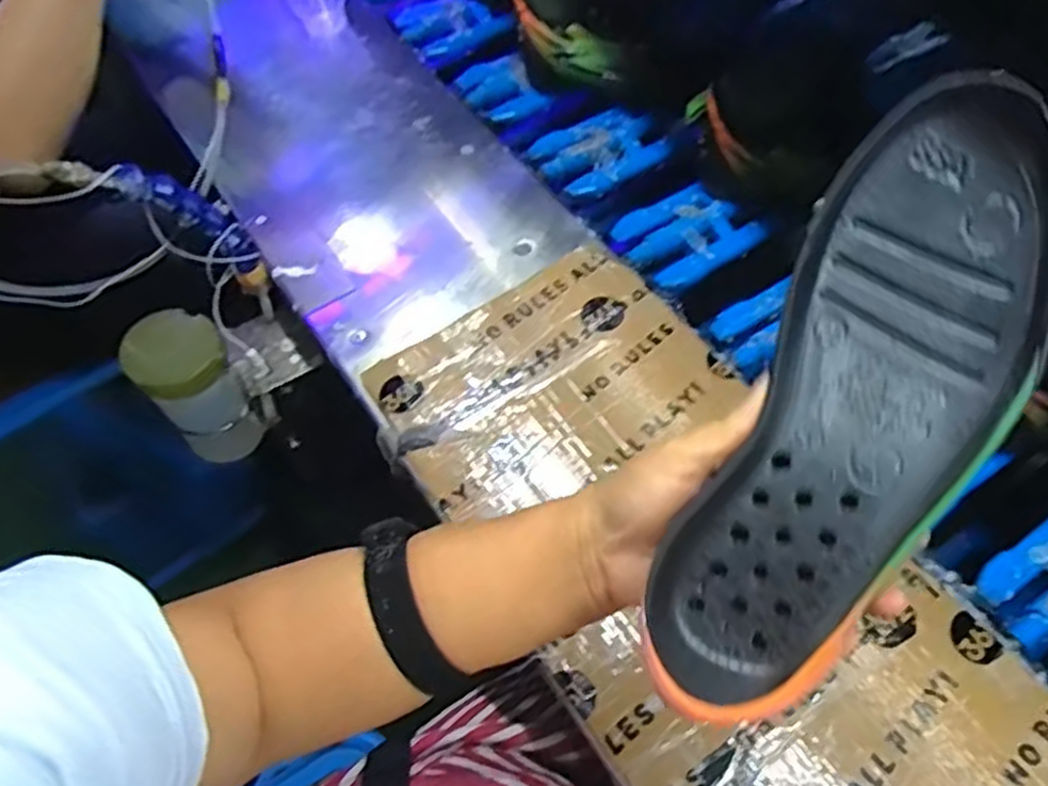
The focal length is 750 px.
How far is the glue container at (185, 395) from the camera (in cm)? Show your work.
Endpoints: (141, 318), (257, 447)
Actual span ≈ 14.7 cm
Span in the image = √((257 − 141)² + (447 − 318)²) = 173 px
Depth = focal length × actual span / span in the image = 750 × 14.7 / 173 = 63.7 cm
